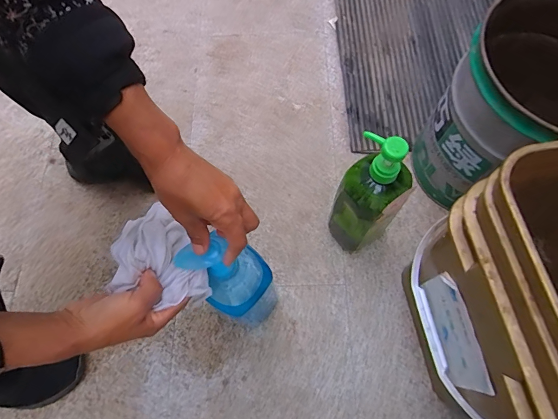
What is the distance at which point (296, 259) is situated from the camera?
2.146 ft

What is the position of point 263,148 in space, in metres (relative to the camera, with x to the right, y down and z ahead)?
(-0.031, -0.124, 0.741)

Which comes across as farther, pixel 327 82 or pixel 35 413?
pixel 327 82

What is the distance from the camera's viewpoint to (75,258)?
0.675 m

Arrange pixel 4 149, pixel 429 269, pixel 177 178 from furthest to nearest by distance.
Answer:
pixel 4 149 → pixel 429 269 → pixel 177 178

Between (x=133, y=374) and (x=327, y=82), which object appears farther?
(x=327, y=82)

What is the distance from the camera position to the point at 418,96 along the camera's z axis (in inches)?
29.89

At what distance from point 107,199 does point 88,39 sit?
0.518 meters

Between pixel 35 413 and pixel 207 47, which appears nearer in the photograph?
pixel 35 413

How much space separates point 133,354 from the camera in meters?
0.603

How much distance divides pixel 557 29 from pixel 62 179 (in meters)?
0.890

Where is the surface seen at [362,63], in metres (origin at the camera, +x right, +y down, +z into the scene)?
(0.187, -0.327, 0.814)

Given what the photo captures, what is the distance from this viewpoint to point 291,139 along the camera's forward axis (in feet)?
2.451

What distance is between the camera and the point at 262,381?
58.5 cm

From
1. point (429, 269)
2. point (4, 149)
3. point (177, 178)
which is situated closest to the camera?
point (177, 178)

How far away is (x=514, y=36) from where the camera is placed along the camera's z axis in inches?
21.63

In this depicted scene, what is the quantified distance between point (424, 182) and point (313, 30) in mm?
451

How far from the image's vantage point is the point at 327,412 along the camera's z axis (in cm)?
56.4

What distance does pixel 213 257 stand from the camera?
37.5 centimetres

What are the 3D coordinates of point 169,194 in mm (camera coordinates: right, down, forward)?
(-92, -12, 305)

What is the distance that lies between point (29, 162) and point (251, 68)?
51.0cm

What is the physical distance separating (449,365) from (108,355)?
0.523m

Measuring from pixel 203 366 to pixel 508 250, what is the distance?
482 millimetres
